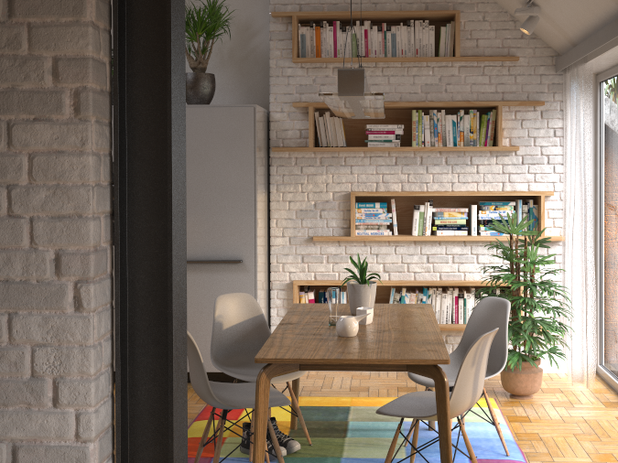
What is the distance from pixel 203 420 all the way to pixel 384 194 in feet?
7.05

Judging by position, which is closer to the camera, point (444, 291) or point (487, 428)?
point (487, 428)

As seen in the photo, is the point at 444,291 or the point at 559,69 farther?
the point at 444,291

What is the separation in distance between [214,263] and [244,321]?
116 centimetres

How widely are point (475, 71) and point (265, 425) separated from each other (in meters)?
3.61

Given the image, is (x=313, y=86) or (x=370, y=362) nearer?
(x=370, y=362)

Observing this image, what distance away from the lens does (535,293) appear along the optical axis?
510 centimetres

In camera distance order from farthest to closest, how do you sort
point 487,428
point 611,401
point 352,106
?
point 611,401 → point 487,428 → point 352,106

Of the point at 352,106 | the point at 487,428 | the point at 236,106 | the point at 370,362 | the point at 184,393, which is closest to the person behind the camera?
the point at 184,393

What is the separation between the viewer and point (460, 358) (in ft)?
15.0

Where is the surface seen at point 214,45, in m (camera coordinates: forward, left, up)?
(6.50, 0.76, 1.50)

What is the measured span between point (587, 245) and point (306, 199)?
6.89 ft

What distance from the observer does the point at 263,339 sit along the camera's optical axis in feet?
15.7

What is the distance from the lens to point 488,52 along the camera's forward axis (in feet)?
19.7

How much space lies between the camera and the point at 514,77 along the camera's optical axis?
6.01 meters

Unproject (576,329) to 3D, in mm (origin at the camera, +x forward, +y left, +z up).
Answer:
(5527, -1836, -676)

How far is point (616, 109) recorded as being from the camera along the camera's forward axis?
552 cm

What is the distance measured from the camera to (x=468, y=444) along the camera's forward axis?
3.78 m

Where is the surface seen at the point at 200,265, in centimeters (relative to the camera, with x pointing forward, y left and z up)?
(584, 77, -24)

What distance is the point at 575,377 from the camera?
18.2ft

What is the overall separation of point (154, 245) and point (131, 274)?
0.09 metres

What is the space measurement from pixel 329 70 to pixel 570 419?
3027 mm

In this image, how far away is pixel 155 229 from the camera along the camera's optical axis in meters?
1.97
